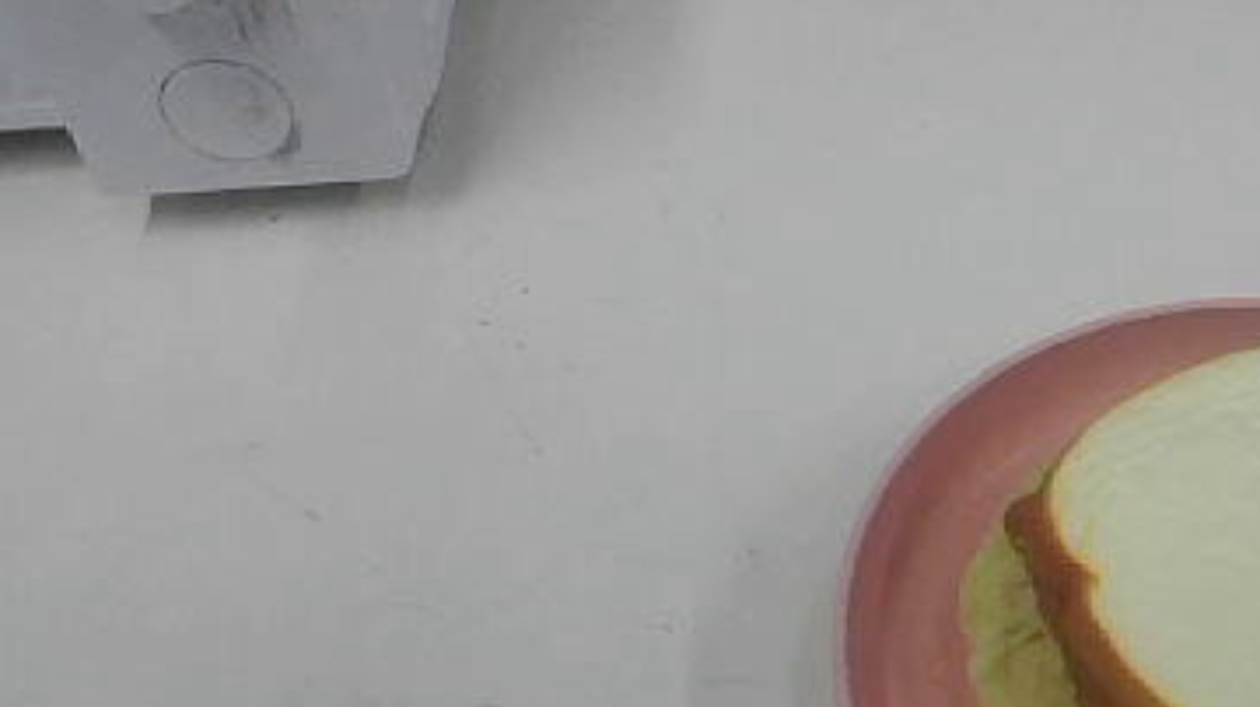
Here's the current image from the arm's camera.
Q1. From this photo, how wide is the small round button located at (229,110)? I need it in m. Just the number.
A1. 0.036

